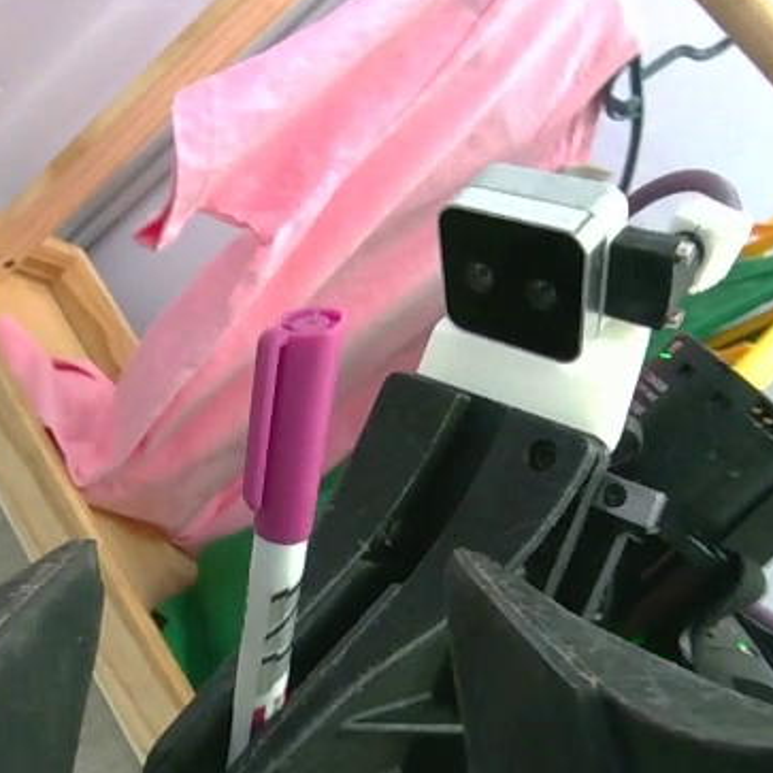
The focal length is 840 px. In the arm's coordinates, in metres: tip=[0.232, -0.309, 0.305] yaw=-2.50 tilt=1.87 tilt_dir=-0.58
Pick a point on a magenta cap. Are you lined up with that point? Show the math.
Magenta cap: at (299, 350)
Spot straight below the gripper: (271, 565)
Gap right in the image ≈ -0.027 m (measured parallel to the ground, though from here the point appears right of the landing spot)
Gap up in the image ≈ 0.001 m
Image right, in the arm's axes = (cos(yaw), sin(yaw)) = (cos(-2.50), sin(-2.50)) = (-0.801, -0.598)
Image up, in the arm's axes = (-sin(yaw), cos(yaw)) = (0.598, -0.801)
Move = gap right × image right + gap up × image up = -0.027 × (-0.801, -0.598) + 0.001 × (0.598, -0.801) = (0.022, 0.015) m
New position = tip + move = (0.232, -0.309) + (0.022, 0.015) = (0.254, -0.294) m
Length of the move = √(0.022² + 0.015²) = 0.027 m
Lined up (within 0.02 m)? 0.027 ≥ 0.02, so no
